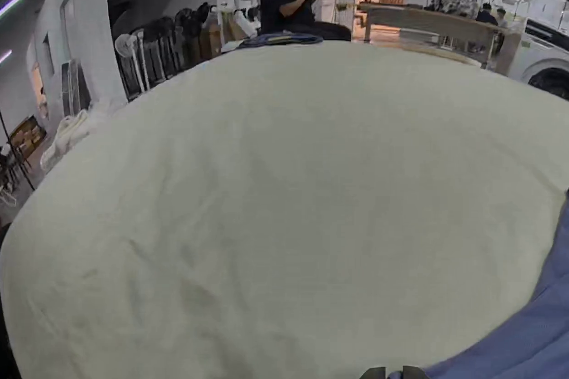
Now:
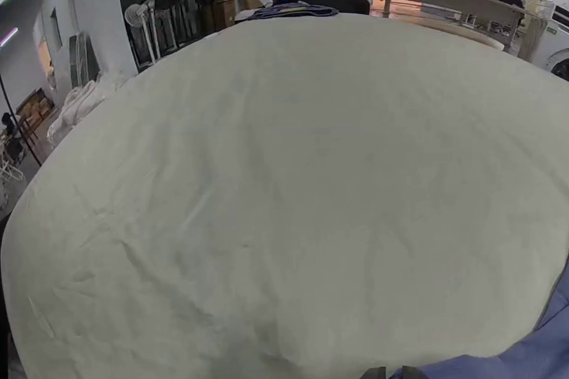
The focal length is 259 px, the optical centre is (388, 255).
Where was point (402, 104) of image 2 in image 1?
[388, 118]
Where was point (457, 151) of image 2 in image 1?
[442, 154]
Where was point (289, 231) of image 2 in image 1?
[290, 226]
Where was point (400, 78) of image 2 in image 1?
[385, 95]
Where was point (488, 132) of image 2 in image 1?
[469, 137]
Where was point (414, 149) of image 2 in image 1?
[401, 154]
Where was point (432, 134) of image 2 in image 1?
[418, 141]
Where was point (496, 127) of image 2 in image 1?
[477, 133]
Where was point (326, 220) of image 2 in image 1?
[325, 216]
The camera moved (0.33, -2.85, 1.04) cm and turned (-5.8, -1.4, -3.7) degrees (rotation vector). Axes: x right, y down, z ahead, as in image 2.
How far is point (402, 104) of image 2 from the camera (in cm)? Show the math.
Same point in image 1: (388, 118)
Lens distortion: too large to triangulate
Estimated depth ≈ 28.1 cm
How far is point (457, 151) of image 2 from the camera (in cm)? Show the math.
Same point in image 1: (442, 154)
Lens distortion: too large to triangulate
Estimated depth ≈ 24.9 cm
